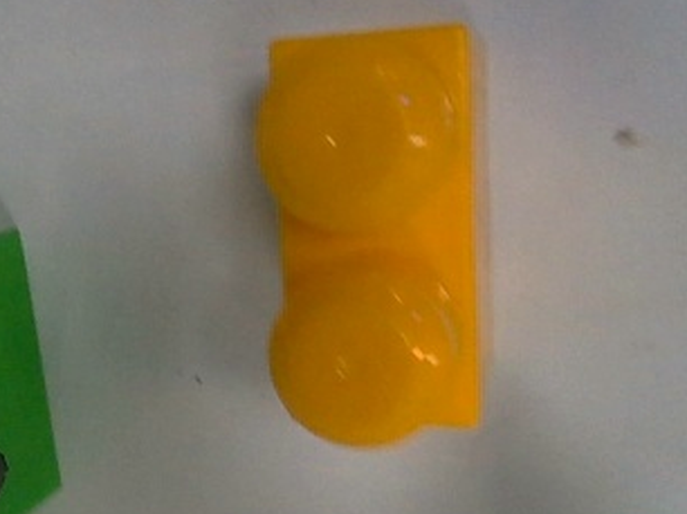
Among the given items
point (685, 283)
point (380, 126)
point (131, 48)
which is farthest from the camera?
point (131, 48)

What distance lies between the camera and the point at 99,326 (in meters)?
0.207

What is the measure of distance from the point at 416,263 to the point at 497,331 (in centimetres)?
4.8

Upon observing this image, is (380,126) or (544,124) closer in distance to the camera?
(380,126)

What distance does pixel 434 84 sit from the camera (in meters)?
0.132

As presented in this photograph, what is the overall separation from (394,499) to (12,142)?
4.71 inches

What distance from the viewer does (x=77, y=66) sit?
19.8cm

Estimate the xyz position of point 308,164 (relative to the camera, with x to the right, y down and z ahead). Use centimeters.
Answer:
(-0.5, -1.3, 13.2)

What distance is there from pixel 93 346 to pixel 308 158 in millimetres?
100

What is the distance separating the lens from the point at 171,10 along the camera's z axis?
189mm

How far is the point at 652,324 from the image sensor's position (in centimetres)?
17.5

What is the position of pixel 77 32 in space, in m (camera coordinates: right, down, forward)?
(-0.060, -0.050, 0.197)

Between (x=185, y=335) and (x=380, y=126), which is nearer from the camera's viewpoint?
(x=380, y=126)

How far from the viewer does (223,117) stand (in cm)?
19.0

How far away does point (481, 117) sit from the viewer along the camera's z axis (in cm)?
17.4

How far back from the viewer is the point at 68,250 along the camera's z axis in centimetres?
20.6

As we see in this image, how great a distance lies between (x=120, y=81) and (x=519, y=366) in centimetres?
10.5

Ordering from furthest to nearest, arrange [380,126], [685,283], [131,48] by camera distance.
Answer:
[131,48]
[685,283]
[380,126]

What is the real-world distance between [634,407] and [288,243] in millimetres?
80

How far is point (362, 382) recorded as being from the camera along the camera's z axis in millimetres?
136

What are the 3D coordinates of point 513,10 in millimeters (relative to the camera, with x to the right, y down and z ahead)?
(31, -46, 172)

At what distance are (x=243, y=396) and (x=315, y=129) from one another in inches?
3.41

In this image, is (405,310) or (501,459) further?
(501,459)
